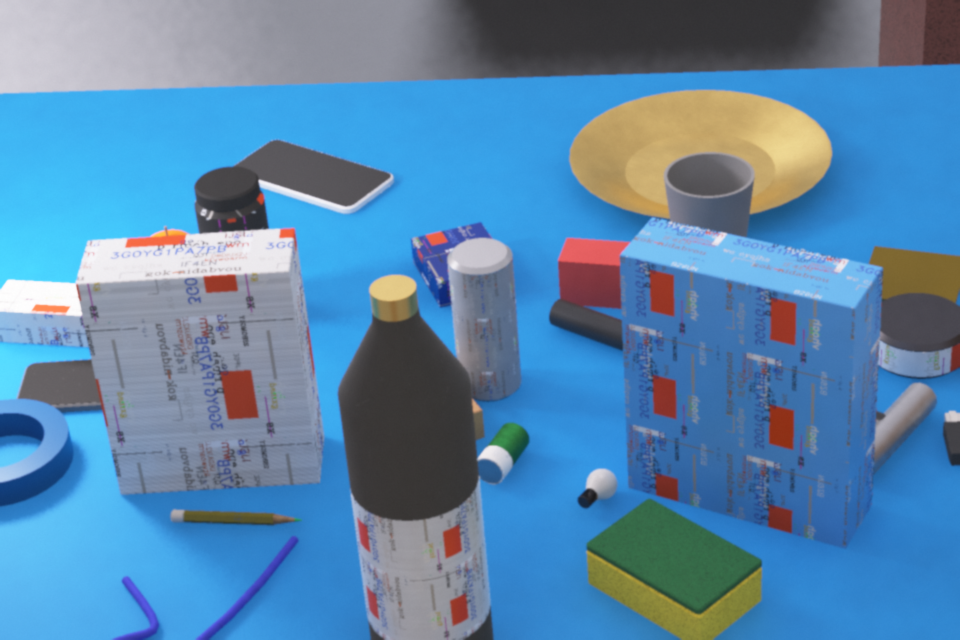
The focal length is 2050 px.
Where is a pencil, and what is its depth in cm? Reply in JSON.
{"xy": [229, 517], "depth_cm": 160.7}
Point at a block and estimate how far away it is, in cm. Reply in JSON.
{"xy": [591, 272], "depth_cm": 181.0}
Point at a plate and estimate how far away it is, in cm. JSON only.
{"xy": [692, 124], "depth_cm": 207.6}
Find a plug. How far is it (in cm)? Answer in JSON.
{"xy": [952, 437], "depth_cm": 161.8}
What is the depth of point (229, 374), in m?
1.59
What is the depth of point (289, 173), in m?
2.05
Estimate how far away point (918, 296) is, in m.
1.75
